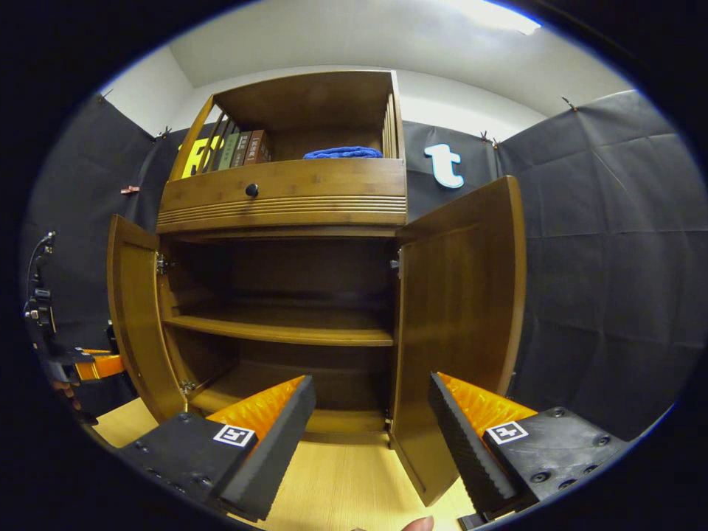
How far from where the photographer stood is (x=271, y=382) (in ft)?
2.154

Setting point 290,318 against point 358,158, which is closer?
point 358,158

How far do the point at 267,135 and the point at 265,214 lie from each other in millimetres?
523

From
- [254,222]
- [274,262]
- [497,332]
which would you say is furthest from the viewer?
[274,262]

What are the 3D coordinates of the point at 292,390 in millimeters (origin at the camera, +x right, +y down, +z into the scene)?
(-39, 87, 124)

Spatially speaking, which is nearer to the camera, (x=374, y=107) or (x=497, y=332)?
(x=497, y=332)

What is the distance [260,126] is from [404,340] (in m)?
0.929

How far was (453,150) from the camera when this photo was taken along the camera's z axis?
3.406 feet

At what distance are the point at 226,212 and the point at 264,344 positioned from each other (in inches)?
23.64

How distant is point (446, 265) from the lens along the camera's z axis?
0.237 m

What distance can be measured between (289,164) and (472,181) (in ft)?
3.249

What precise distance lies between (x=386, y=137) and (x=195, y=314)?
2.656 ft

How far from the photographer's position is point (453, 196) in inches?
40.31

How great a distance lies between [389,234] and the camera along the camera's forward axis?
42.4 cm

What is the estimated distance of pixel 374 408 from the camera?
0.560 meters

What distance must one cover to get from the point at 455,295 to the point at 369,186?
0.288 m

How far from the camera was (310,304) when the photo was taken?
774 mm

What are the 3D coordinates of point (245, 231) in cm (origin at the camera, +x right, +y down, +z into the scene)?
(-21.1, -7.4, 42.1)

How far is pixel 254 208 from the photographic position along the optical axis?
0.408 meters

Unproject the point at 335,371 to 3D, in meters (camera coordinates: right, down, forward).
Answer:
(-0.074, 0.442, 0.794)

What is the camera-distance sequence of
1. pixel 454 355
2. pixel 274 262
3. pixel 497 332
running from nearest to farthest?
pixel 497 332 < pixel 454 355 < pixel 274 262

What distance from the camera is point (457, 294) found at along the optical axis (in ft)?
0.695

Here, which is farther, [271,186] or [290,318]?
[290,318]
